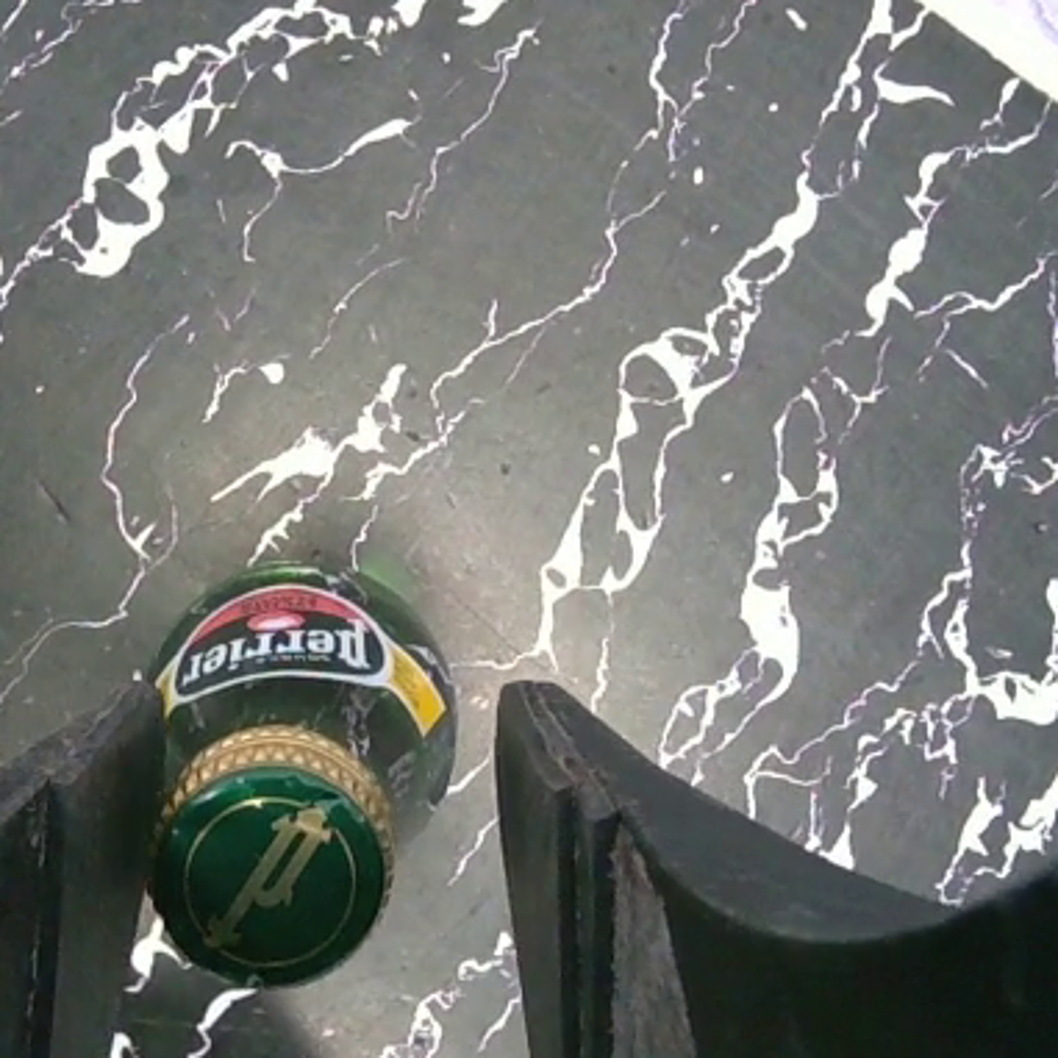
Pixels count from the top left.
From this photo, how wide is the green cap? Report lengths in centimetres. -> roughly 2.7 cm
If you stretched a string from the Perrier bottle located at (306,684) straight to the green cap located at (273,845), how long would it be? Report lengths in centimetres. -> roughly 4.3 cm
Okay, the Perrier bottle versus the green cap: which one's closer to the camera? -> the green cap
